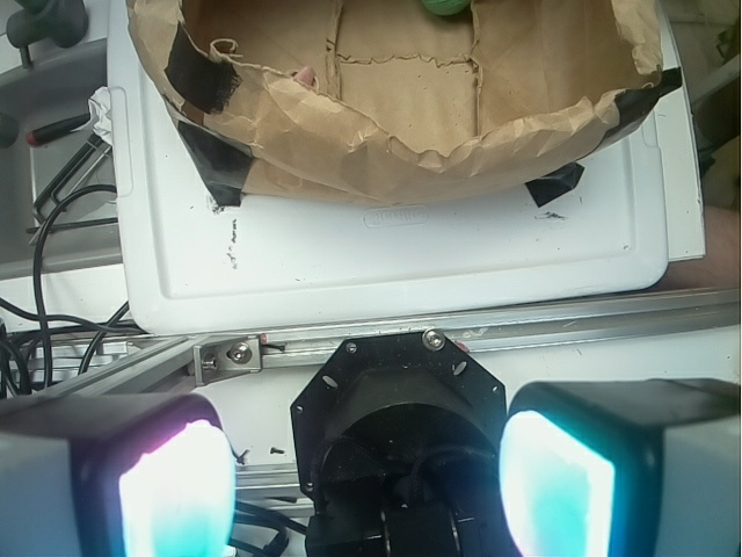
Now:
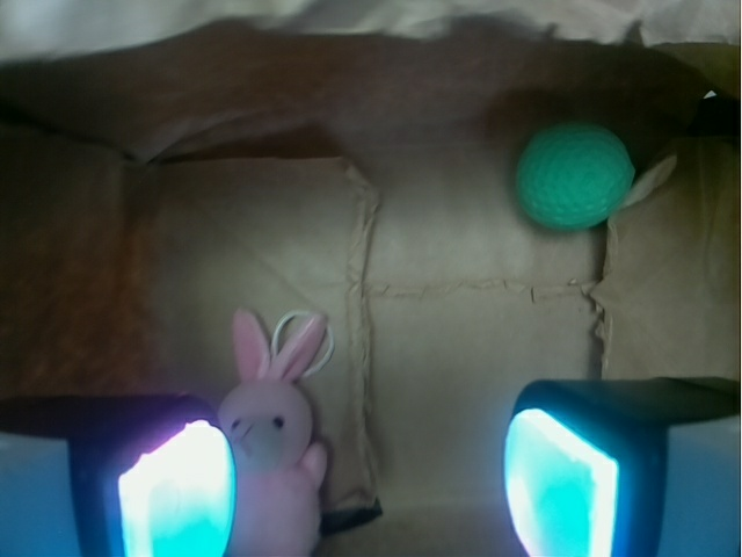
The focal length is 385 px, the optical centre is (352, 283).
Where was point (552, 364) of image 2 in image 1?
[450, 103]
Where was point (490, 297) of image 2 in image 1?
[412, 64]
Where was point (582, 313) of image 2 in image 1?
[468, 74]
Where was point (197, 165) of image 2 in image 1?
out of view
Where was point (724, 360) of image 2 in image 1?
[560, 99]
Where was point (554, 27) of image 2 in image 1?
out of view
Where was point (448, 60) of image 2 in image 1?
out of view
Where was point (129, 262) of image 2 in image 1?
[196, 41]
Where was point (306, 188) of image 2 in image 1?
out of view
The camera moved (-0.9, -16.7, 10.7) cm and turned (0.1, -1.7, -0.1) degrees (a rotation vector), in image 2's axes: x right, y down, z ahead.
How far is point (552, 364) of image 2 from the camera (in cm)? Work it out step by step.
In image 1: (450, 103)
Lens distortion: small
Corrected for the turn = (450, 103) rotated by (-0.1, 1.7, 0.1) degrees = (462, 103)
Disparity in y = 103 - 364 = -261 px
Pixels from centre = 103 - 283 = -180 px
Depth = (focal length * move down - pixels from centre * move ahead) / disparity = (385 * (-16.7) - (-180) * 10.7) / (-261) = (-6429.5 - (-1926)) / (-261) = -4503.5 / (-261) = 17.3 cm
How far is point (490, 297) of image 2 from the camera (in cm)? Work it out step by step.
In image 1: (412, 64)
Lens distortion: small
Corrected for the turn = (412, 64) rotated by (-0.1, 1.7, 0.1) degrees = (424, 64)
Disparity in y = 64 - 297 = -233 px
Pixels from centre = 64 - 283 = -219 px
Depth = (focal length * move down - pixels from centre * move ahead) / disparity = (385 * (-16.7) - (-219) * 10.7) / (-233) = (-6429.5 - (-2343.3)) / (-233) = -4086.2 / (-233) = 17.5 cm
